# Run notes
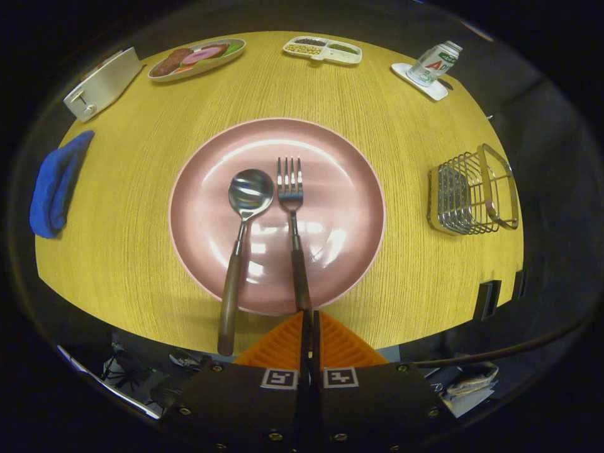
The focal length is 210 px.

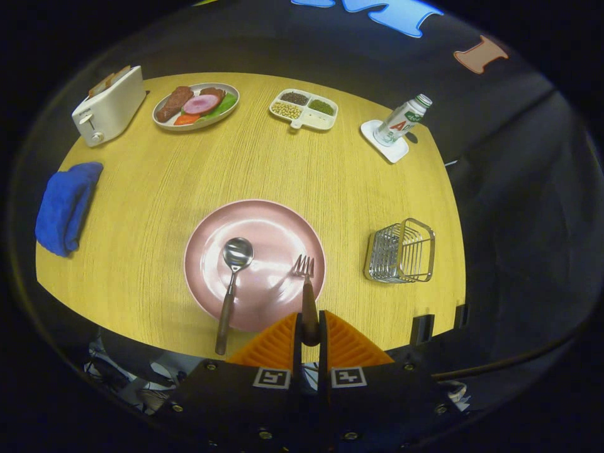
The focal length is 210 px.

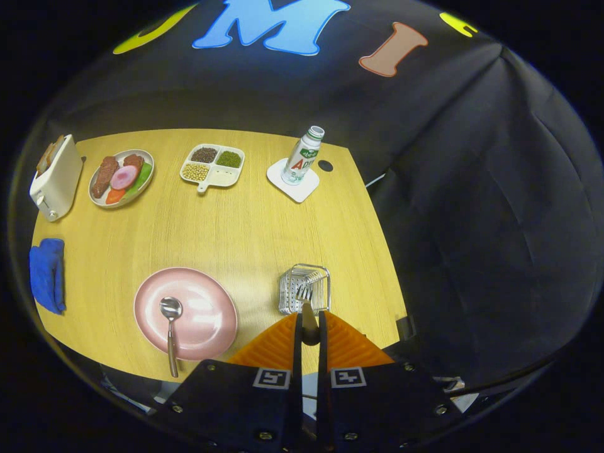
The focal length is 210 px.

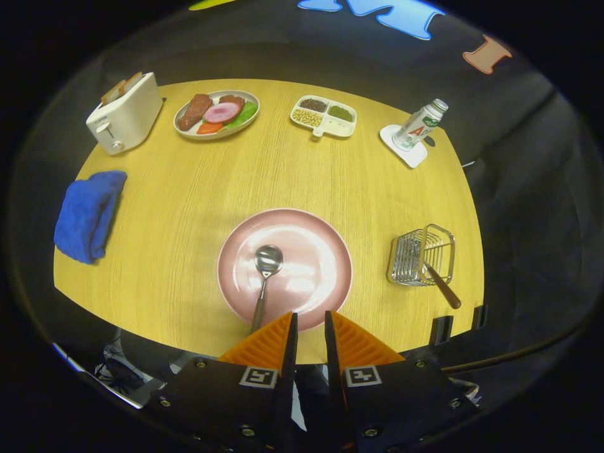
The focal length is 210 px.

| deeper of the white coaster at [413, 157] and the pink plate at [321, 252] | the white coaster |
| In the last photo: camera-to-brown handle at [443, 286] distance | 21 cm |
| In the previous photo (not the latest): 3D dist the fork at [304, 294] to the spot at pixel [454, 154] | 75 cm |
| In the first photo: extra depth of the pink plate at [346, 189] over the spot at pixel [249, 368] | 15 cm |
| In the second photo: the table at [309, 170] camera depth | 39 cm |
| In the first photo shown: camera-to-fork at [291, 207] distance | 20 cm |
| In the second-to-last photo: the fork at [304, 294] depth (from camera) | 40 cm |
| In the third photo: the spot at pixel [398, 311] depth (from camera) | 48 cm |
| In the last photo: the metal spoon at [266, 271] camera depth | 30 cm |
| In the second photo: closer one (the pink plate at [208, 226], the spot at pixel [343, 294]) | the pink plate at [208, 226] |
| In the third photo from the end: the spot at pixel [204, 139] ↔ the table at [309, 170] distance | 23 cm |
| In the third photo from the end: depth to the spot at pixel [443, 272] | 40 cm |
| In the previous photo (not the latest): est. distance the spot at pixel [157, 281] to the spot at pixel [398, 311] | 59 cm |
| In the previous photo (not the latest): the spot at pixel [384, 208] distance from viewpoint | 93 cm |
